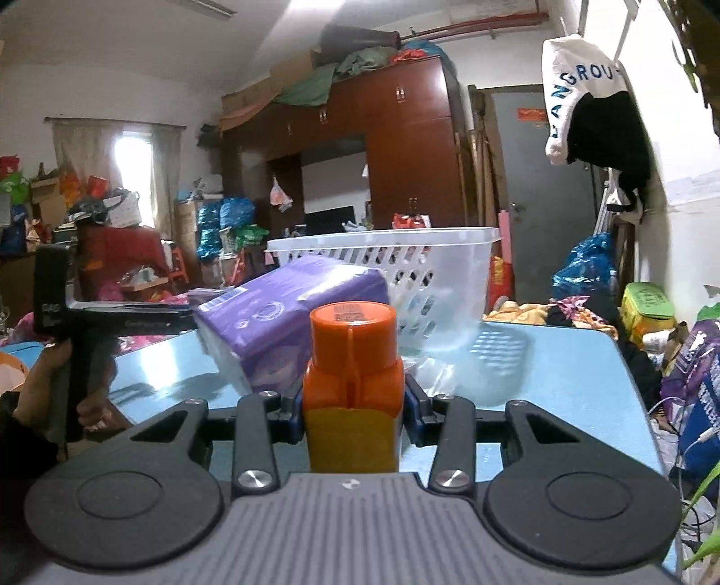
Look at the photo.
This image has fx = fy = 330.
Question: Pixel (287, 61) is how far from the camera?
(a) 9.1 feet
(b) 4.7 feet
Answer: a

Question: Pixel (634, 196) is how far from the camera?
(a) 4.8 feet
(b) 3.1 feet
Answer: b

Question: Pixel (485, 40) is how far from the camera?
(a) 2.5 feet
(b) 7.4 feet
(c) 5.2 feet
(d) 3.6 feet
Answer: b

Question: Pixel (151, 164) is how far from the camera?
(a) 9.9 feet
(b) 5.2 feet
Answer: a

Question: Pixel (215, 226) is how far from the camera?
(a) 10.5 feet
(b) 17.7 feet
Answer: a

Question: Pixel (199, 240) is how far from the camera?
(a) 22.5 feet
(b) 10.7 feet
Answer: b

Question: Give me the depth of pixel (550, 346).
(a) 6.7 feet
(b) 3.7 feet
(c) 1.1 feet
(d) 2.0 feet
Answer: c

